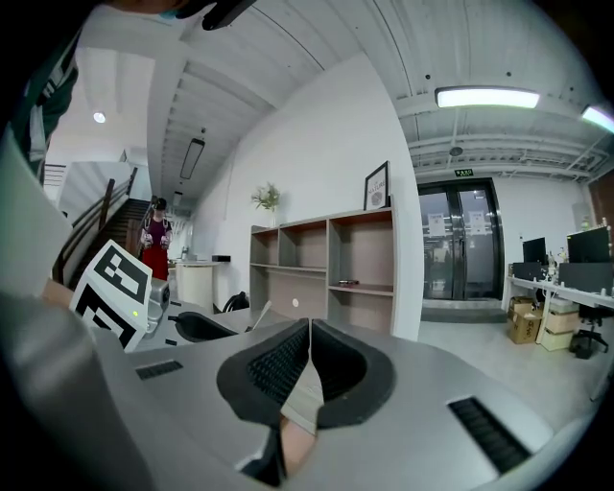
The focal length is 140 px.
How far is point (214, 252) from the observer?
6.461 feet

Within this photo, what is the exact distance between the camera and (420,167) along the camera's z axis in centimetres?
228.3

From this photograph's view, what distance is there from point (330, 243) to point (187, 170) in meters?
2.93

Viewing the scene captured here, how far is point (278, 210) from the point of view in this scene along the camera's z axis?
41.20 inches

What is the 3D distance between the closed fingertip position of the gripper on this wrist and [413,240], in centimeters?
58.8

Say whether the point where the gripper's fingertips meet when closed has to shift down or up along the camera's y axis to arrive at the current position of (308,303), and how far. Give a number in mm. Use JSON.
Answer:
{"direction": "down", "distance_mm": 287}

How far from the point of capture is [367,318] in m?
0.58

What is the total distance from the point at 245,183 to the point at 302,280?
4.292ft

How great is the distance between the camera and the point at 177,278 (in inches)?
47.78

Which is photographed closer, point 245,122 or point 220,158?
point 245,122

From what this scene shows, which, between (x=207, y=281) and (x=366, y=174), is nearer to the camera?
(x=366, y=174)

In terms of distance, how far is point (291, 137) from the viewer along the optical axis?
1053 millimetres

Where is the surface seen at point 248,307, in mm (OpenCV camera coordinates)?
(-533, 560, 1177)

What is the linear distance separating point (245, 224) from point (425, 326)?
3.34 meters

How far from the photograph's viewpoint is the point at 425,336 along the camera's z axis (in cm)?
175.1

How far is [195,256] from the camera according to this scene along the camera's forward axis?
1.58 m

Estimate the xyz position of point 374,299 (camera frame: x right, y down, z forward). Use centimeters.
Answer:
(28.6, 23.8, 57.2)

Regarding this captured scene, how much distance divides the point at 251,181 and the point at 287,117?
750mm

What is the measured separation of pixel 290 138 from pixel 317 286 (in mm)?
1187

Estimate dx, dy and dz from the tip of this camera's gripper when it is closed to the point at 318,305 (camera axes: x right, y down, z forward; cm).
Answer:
(6.4, 27.9, 64.6)

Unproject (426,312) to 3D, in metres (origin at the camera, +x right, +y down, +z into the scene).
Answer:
(2.428, 1.391, 2.326)

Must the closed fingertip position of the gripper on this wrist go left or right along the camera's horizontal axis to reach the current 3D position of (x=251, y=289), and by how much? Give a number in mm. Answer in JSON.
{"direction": "left", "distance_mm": 404}

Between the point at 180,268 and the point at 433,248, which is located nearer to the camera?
the point at 180,268

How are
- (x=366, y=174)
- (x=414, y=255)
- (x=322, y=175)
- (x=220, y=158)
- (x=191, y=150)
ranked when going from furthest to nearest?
(x=220, y=158)
(x=191, y=150)
(x=322, y=175)
(x=366, y=174)
(x=414, y=255)

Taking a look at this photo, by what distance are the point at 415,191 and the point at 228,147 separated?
113.91 inches

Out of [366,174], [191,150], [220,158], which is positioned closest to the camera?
[366,174]

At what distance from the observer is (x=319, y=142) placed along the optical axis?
85.1 cm
